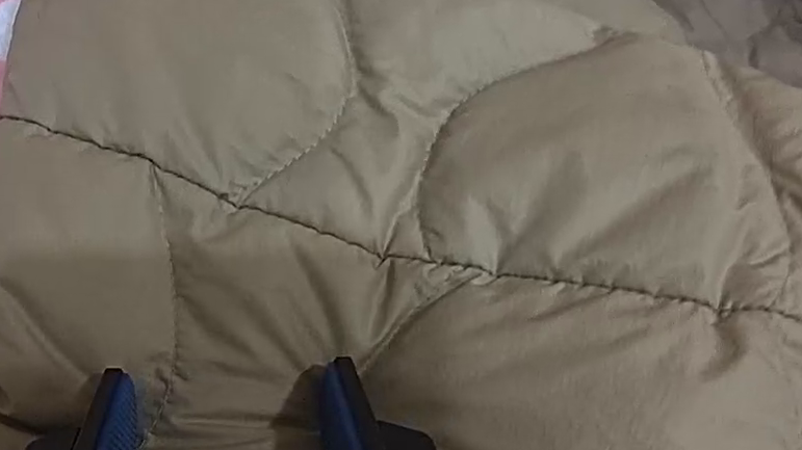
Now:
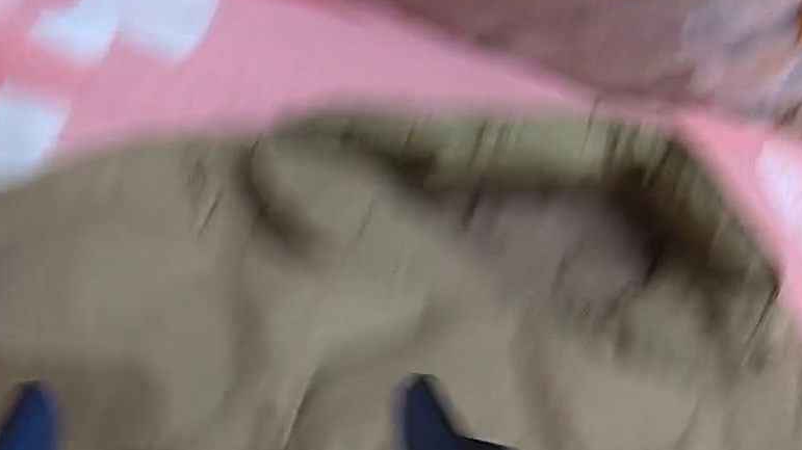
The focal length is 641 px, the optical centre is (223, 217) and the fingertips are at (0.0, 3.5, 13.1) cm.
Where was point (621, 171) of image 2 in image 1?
out of view
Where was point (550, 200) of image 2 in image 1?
out of view
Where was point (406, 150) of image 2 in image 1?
out of view
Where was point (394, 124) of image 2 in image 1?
out of view
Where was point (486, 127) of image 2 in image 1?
out of view
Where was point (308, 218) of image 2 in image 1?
out of view
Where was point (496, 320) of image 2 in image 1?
[688, 59]
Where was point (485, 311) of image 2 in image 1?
[674, 52]
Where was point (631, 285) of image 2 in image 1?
out of view
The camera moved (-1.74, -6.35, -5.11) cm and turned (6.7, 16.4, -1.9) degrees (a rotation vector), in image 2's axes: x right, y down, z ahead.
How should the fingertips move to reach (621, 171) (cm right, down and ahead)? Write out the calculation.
Match in image 1: out of view, so can't triangulate
Depth ≈ 27.0 cm
Right of the camera ≈ 19.5 cm
Down from the camera ≈ -2.2 cm
Offset = (right, down, depth) - fingertips = (19.5, -2.2, 27.0) - (0.0, 3.5, 13.1) = (19.5, -5.7, 13.9) cm
Between the fingers? no
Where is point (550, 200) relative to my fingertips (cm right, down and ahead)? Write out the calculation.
Match in image 1: out of view, so can't triangulate
Depth ≈ 29.8 cm
Right of the camera ≈ 16.8 cm
Down from the camera ≈ -0.9 cm
Offset = (right, down, depth) - fingertips = (16.8, -0.9, 29.8) - (0.0, 3.5, 13.1) = (16.8, -4.4, 16.7) cm
Between the fingers? no
